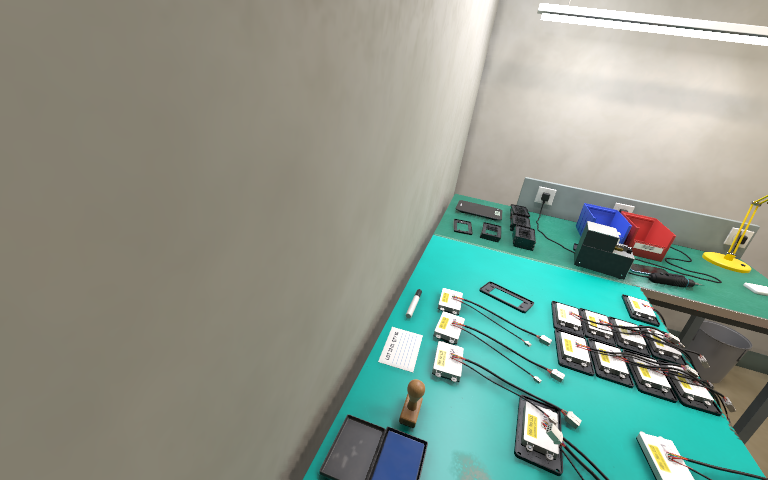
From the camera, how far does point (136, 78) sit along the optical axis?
178 millimetres

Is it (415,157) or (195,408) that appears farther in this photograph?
(415,157)

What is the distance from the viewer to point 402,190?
83.4 centimetres

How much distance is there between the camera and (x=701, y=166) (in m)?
1.932

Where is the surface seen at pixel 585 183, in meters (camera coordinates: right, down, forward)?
(1.171, -0.328, 2.129)

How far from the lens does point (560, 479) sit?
595 mm

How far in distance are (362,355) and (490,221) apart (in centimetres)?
104.9

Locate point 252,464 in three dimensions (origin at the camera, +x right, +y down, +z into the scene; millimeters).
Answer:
(-153, 262, 427)

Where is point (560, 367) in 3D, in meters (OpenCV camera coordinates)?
(0.407, 0.294, 0.844)

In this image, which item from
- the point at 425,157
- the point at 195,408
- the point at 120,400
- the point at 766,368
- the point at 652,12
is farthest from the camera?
the point at 766,368

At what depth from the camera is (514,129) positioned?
7.021ft

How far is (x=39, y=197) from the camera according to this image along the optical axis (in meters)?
0.152

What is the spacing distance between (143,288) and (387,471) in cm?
48.8

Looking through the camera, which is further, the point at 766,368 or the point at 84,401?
the point at 766,368

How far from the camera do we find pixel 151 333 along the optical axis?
0.229m

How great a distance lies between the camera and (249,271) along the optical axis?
31.7 cm

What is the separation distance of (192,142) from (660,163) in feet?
7.921

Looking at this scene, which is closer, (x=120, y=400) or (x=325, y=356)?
(x=120, y=400)

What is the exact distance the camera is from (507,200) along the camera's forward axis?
2.297m

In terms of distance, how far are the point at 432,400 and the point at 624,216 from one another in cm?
145.2

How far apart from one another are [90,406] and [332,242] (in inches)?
12.50

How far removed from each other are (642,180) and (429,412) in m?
2.025

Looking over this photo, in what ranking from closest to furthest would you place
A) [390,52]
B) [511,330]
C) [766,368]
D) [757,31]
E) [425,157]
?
[390,52] → [511,330] → [425,157] → [757,31] → [766,368]
